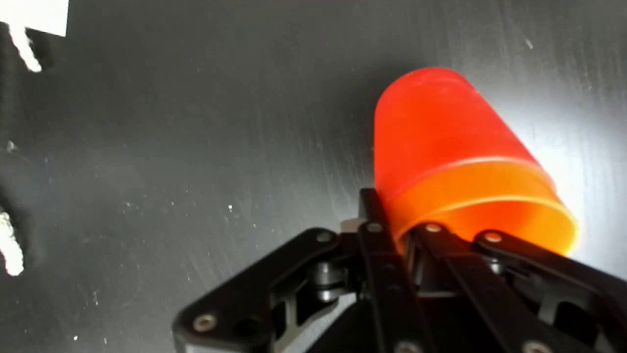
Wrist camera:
<question>What's the distance from my viewpoint to the spot at column 151, row 168? Measure in centimeters. Tell me briefly.</question>
<answer>26.7 cm.</answer>
<question>I'm wondering how far the spot at column 60, row 19 is from the spot at column 29, row 276. Measure in centimeters. Tell me briefly.</question>
<answer>roughly 20.9 cm</answer>
<question>Which is farther from the spot the photo was taken from, the spot at column 402, row 298 or the orange cup at column 470, row 182? Tell me briefly.</question>
<answer>Farther: the orange cup at column 470, row 182</answer>
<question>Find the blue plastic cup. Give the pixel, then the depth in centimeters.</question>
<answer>There isn't a blue plastic cup in this view.</answer>
